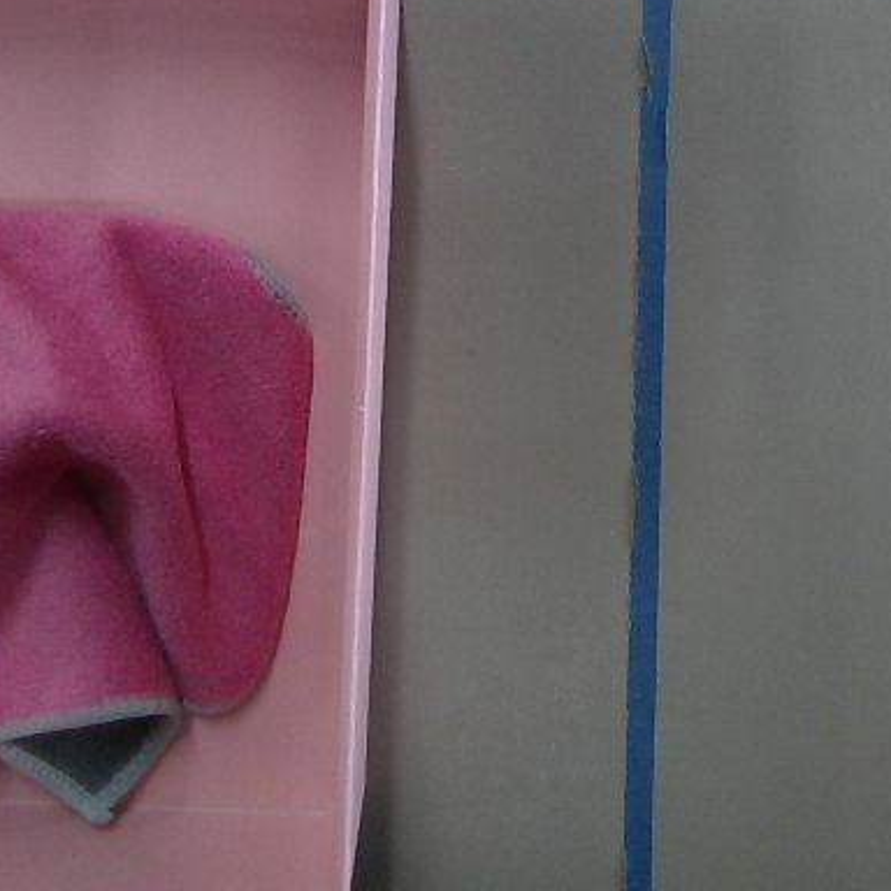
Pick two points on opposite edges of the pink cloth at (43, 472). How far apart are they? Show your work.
Real size: about 19.0 cm
Edge pixels: (15, 765), (69, 210)
Size in the image = sqrt((69 - 15)^2 + (765 - 210)^2) = 558 px
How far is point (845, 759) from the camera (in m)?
0.382
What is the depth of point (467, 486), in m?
0.378
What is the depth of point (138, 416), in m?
0.338
